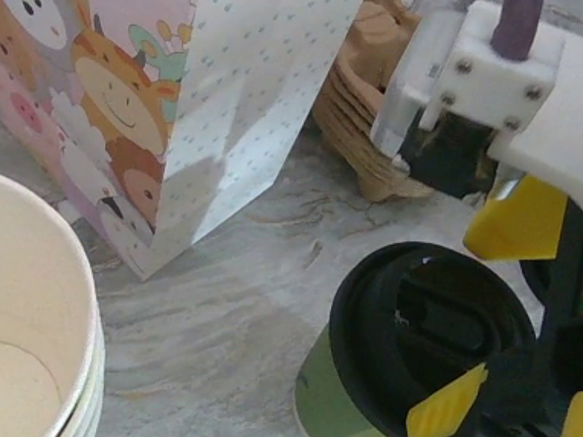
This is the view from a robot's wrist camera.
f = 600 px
A stop to keep the takeout coffee at x=425, y=330 from being dragged toward the gripper should go on which side of the takeout coffee at x=425, y=330, left or right, in the camera's view? Left
Is the takeout coffee at x=425, y=330 most distant from the right or left edge of the photo? Left
Is it false that the gift bag at x=157, y=17 sits left of the photo's centre? No
